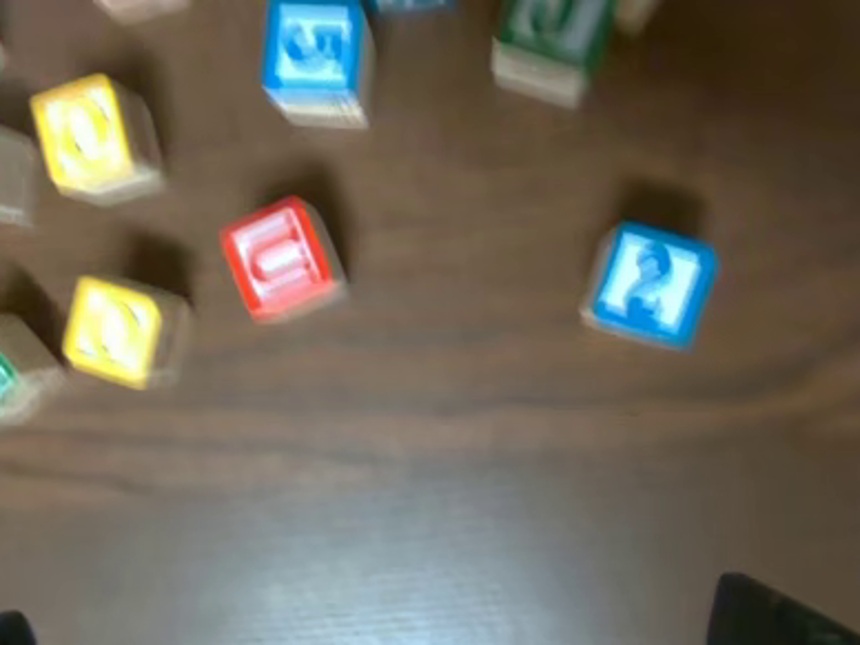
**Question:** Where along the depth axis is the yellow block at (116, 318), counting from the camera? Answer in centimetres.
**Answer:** 25 centimetres

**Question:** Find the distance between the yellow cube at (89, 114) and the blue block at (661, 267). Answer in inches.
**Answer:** 8 inches

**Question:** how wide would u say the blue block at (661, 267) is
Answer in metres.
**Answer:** 0.03 metres

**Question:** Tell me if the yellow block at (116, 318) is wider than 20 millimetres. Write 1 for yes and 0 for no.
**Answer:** 1

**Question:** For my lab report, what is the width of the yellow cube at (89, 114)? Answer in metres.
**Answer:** 0.04 metres

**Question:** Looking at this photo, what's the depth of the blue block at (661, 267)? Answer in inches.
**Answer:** 9 inches

